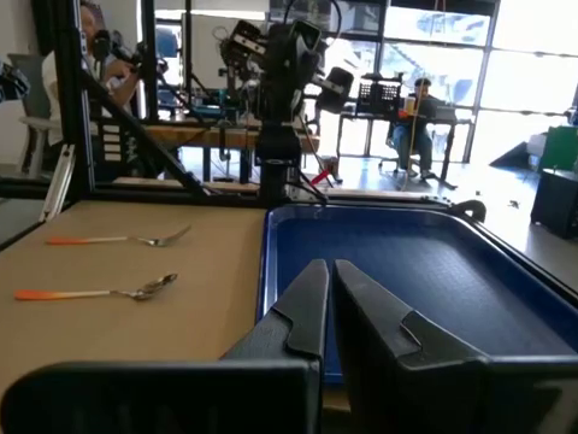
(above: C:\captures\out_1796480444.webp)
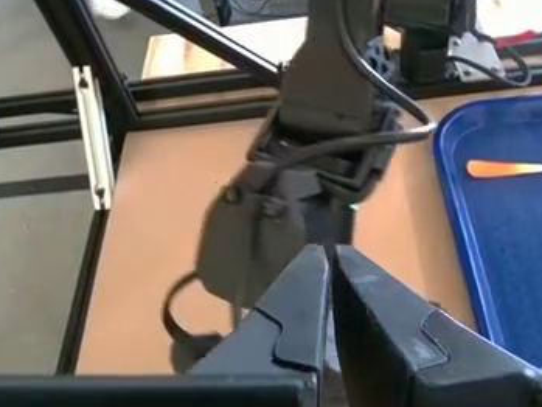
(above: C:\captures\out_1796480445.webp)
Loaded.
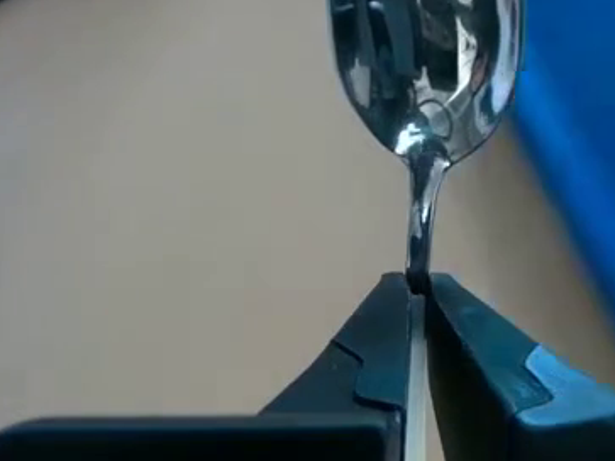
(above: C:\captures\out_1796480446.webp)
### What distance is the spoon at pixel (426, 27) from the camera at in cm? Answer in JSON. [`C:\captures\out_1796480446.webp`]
{"estimate_cm": 9.6}

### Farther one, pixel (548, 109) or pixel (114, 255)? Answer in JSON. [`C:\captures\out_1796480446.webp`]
{"estimate": "pixel (114, 255)"}

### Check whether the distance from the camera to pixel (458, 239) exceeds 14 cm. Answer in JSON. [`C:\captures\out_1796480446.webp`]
{"estimate": true}

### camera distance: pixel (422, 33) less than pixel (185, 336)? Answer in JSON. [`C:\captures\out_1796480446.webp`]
{"estimate": true}

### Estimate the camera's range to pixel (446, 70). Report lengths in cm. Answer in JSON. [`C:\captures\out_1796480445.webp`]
{"estimate_cm": 56.8}

